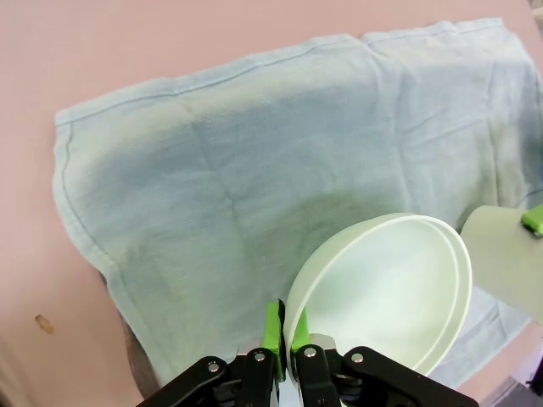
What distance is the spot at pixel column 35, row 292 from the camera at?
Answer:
around 140mm
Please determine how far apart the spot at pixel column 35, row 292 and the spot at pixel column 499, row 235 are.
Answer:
around 310mm
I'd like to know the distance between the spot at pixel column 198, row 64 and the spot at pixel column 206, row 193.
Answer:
around 73mm
